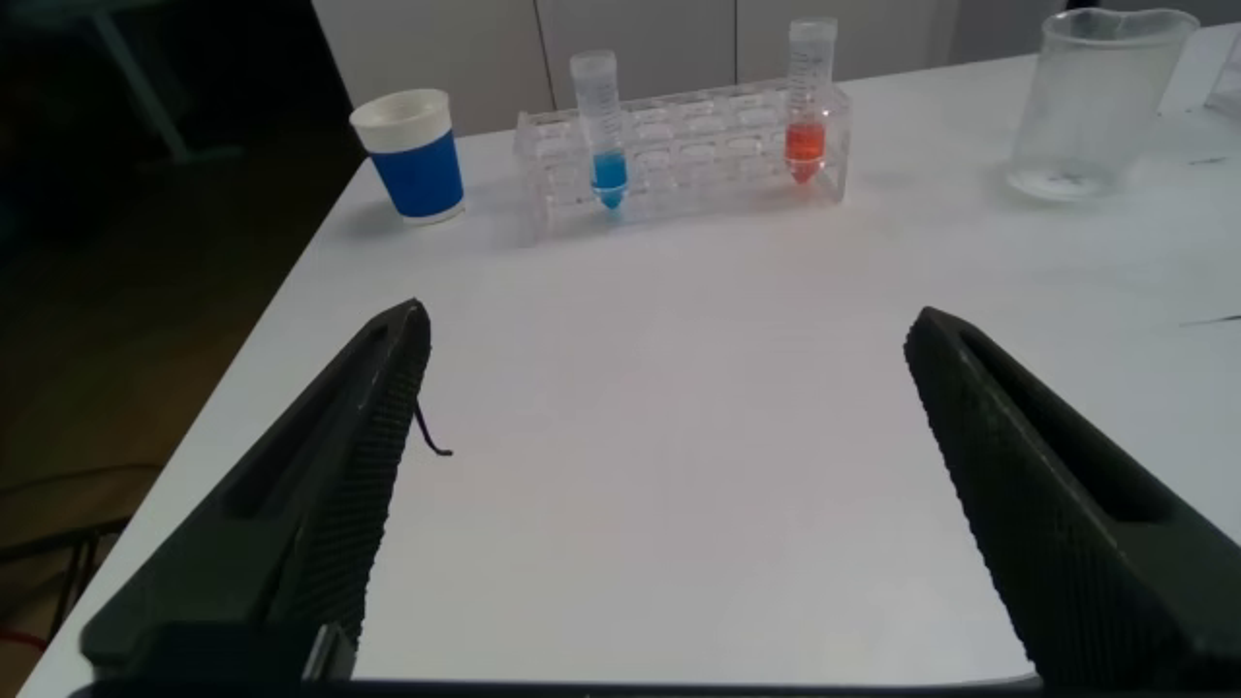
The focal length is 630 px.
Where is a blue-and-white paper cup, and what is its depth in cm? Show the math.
Location: (402, 123)
Opposite edges: (396, 94), (418, 224)
Size in the image = √((418 − 396)² + (224 − 94)²) = 132 px
Physical size ≈ 10.6 cm
Depth = focal length × physical size / size in the image = 630 × 10.6 / 132 = 50.6 cm
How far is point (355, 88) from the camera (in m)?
1.20
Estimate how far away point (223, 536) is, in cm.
6.8
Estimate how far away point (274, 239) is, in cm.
227.3
